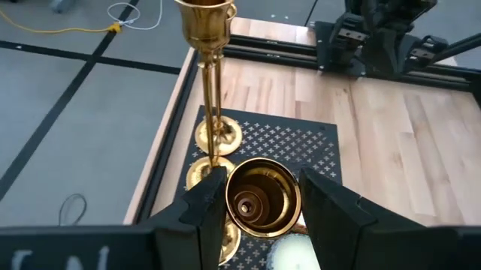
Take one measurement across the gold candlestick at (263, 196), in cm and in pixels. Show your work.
Real size ≈ 3.3 cm
Edge pixels: (263, 157), (263, 237)
Size in pixels = 237 - 157 = 80 px
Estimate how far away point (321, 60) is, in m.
0.629
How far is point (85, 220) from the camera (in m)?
1.192
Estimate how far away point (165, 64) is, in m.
1.828
